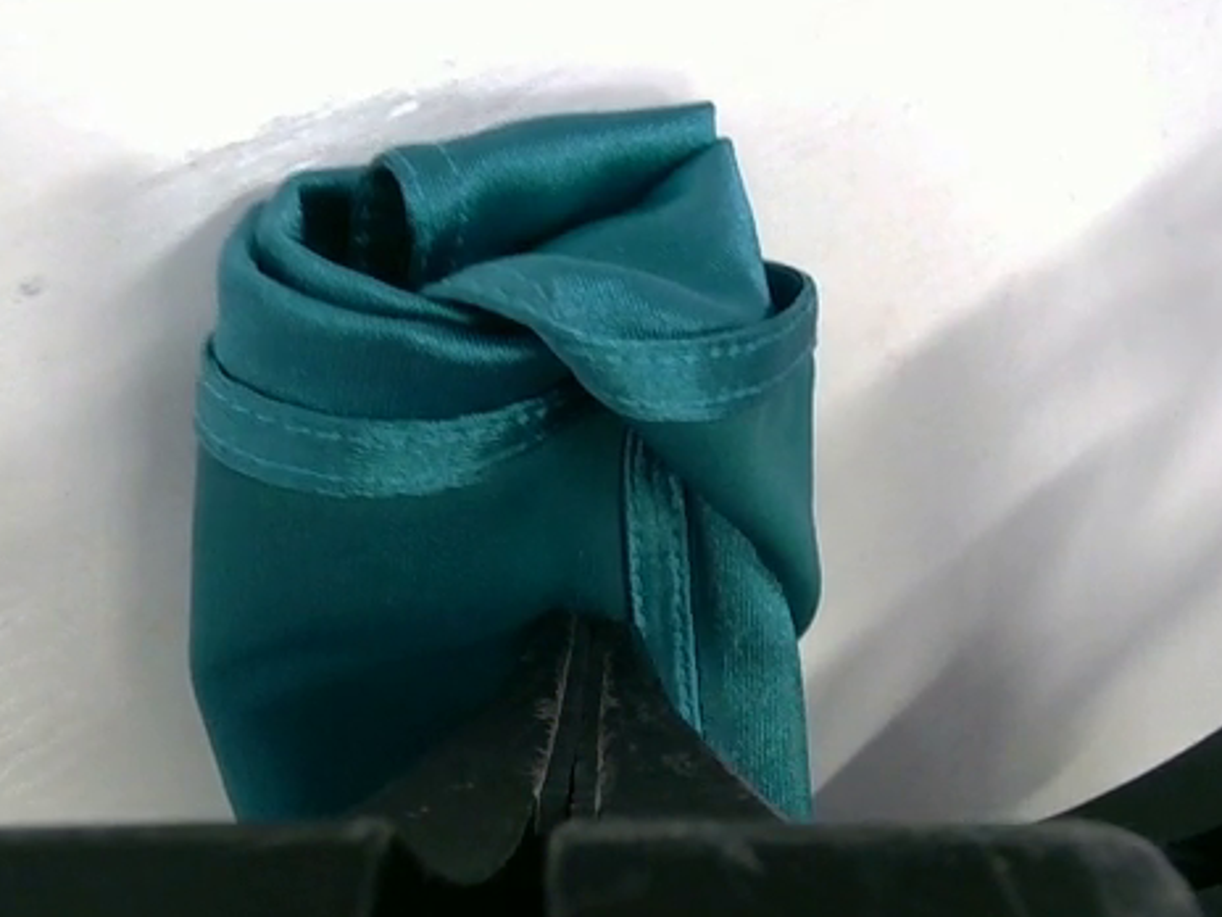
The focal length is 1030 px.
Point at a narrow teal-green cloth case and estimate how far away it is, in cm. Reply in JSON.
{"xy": [506, 364], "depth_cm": 10.8}
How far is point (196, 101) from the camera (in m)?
0.113
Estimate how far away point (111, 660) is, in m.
0.125
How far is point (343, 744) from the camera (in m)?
0.127
